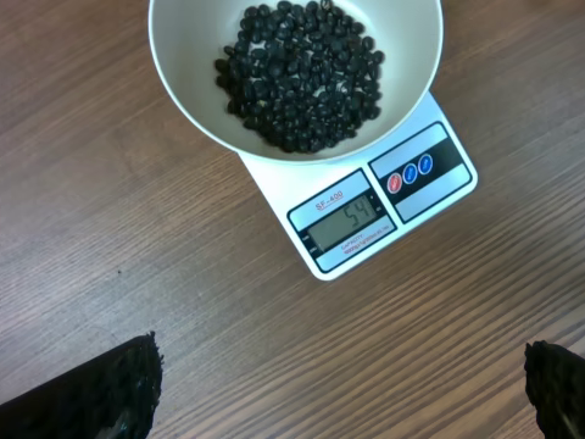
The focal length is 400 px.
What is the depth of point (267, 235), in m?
0.318
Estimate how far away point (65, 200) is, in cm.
31.0
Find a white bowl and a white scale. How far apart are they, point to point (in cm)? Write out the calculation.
White bowl: at (194, 24), depth ≈ 25.5 cm
White scale: at (350, 203), depth ≈ 30.4 cm
Difference across the image ≈ 15.2 cm
Depth difference = 30.4 - 25.5 = 4.9 cm
Distance = √(difference across the image² + depth difference²) = √(15.2² + 4.9²) = 16.0 cm
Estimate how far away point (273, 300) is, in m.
0.315
